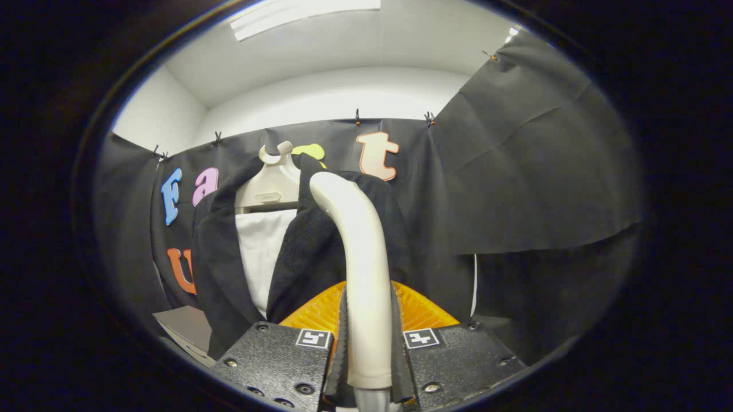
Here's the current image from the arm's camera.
- Please estimate how far pixel [331, 238] lies from the dark jacket seen at [320, 252]. Tell me briefly.
- The distance of pixel [331, 238] from the dark jacket seen at [320, 252] is about 25mm.
- How far does the dark jacket seen at [320, 252] lie from the point of view of this shot? Tell me briefly.
- The depth of the dark jacket seen at [320, 252] is 229mm.
- If I'm looking through this camera, how far away is pixel [331, 238]? Tell me briefly.
- The depth of pixel [331, 238] is 238mm.
- What is the Euclidean distance between pixel [315, 126] and pixel [268, 155]? Tell me briefly.
- A string stretched from pixel [315, 126] to pixel [268, 155] would measure 652mm.
- quick check: pixel [369, 87] or pixel [442, 117] closer to cam? Tell me briefly.
- In the comparison between pixel [369, 87] and pixel [442, 117], the closer to the camera is pixel [442, 117].
